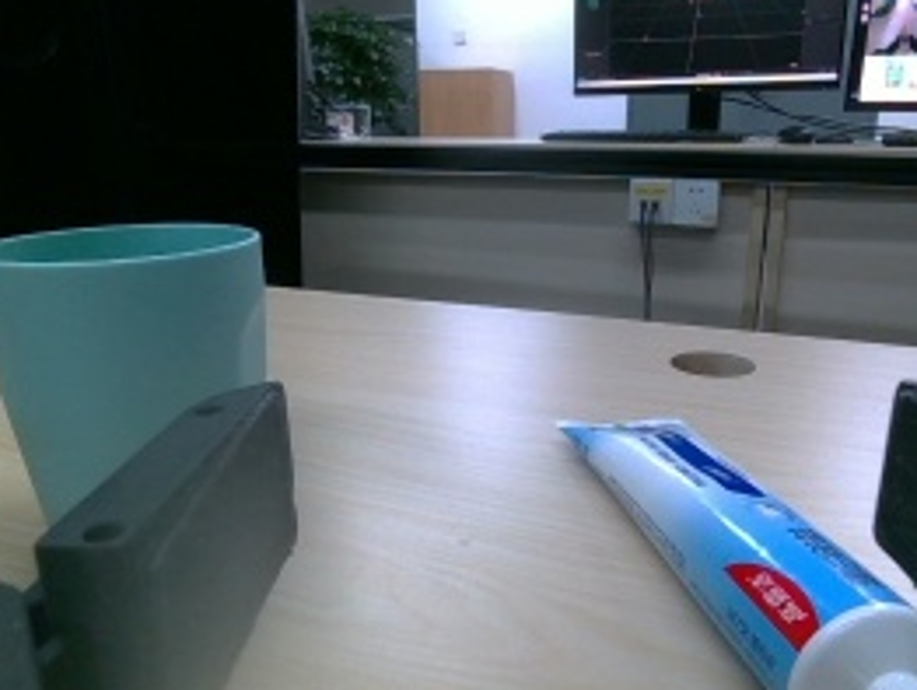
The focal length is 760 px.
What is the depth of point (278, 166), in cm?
152.6
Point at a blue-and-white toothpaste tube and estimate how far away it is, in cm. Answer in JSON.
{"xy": [845, 649], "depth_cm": 15.7}
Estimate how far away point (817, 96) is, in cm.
169.4
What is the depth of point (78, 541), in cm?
6.2
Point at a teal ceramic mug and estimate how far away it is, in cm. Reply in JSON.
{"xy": [117, 306], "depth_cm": 20.9}
